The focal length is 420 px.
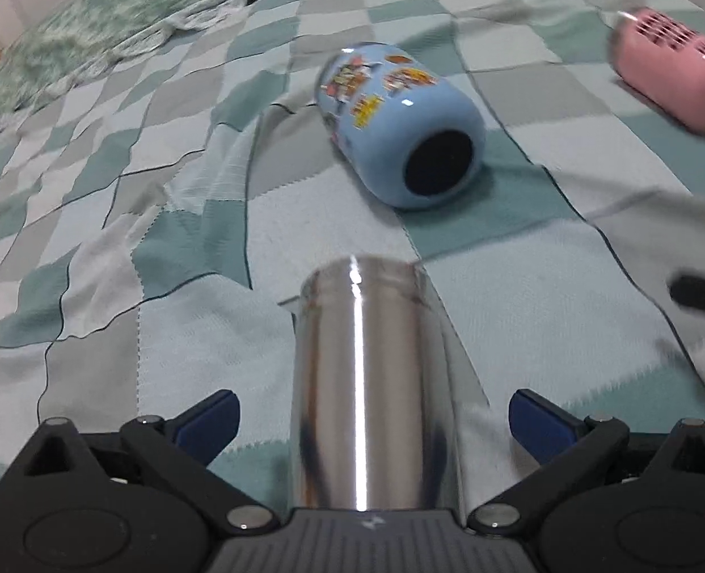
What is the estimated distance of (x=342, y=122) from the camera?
0.238 m

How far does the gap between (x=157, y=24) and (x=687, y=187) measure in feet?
3.006

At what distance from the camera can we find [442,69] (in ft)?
1.172

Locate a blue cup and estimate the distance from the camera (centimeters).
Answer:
[406,132], 21.0 centimeters

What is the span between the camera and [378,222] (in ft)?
0.840

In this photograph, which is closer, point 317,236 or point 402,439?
point 402,439

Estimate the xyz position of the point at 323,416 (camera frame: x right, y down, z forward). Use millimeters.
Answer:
(-10, 43, 135)

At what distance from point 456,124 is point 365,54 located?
0.281 ft

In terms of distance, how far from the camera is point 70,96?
64.6 cm

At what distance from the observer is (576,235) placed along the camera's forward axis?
0.215 metres

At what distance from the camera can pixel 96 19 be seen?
75.9cm

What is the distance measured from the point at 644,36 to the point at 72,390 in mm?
499

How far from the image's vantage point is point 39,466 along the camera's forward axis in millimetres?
68

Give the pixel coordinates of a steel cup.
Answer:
(366,387)

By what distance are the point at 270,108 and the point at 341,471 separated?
0.315m

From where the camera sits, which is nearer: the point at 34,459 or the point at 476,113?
the point at 34,459

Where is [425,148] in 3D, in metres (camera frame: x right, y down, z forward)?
(0.039, -0.074, 0.217)

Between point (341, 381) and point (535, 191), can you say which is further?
point (535, 191)

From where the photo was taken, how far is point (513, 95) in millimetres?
311
